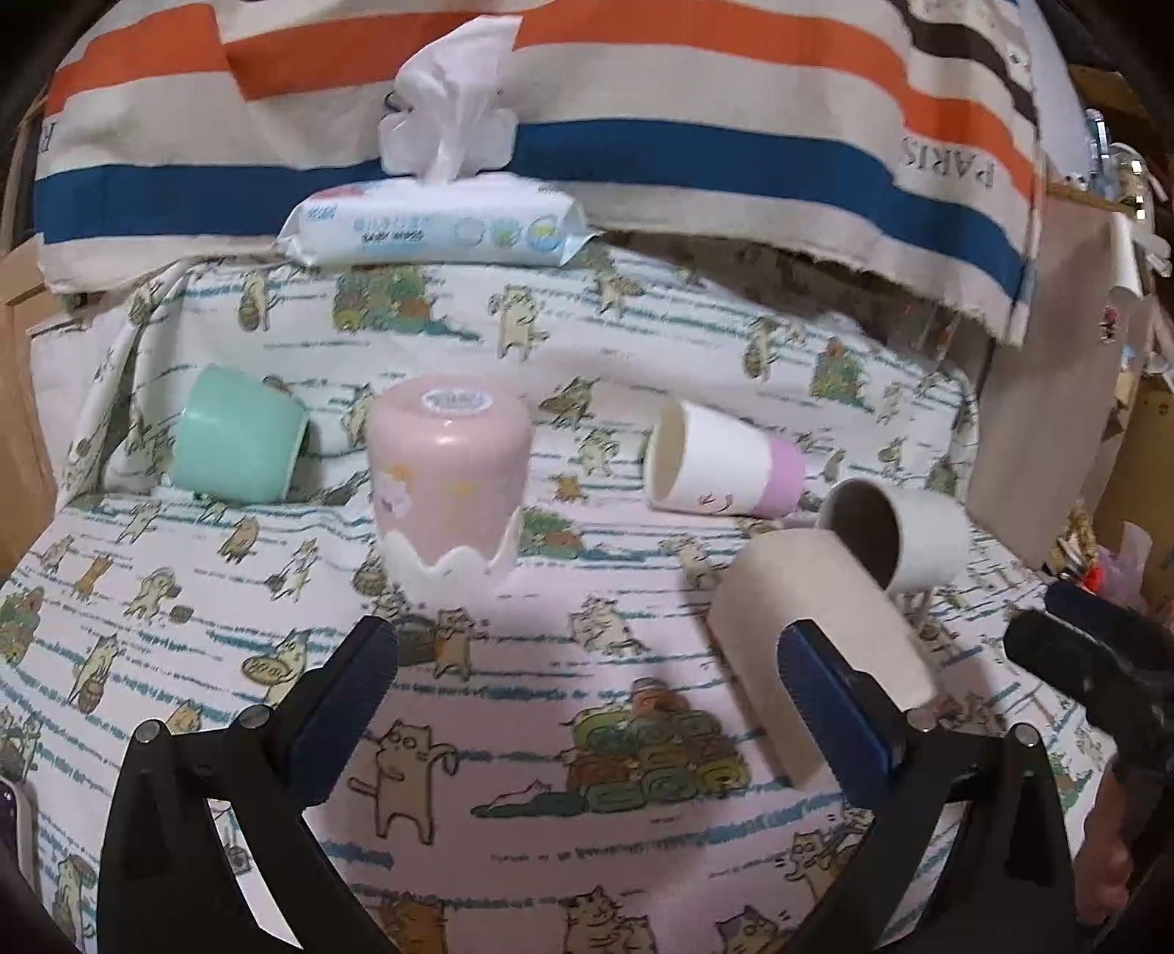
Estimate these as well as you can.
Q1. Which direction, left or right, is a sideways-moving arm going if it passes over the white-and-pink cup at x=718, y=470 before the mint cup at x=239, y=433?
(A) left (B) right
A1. A

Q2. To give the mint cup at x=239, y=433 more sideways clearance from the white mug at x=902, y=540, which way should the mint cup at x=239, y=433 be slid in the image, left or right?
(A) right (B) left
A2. B

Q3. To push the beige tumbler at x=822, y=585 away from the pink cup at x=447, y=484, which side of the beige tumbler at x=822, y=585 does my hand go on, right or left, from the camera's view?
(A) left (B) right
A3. A

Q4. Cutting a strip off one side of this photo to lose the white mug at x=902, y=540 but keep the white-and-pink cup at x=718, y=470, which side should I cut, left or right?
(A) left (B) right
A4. B

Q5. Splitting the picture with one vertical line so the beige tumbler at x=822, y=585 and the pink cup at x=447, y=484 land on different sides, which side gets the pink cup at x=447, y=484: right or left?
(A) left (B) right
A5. A

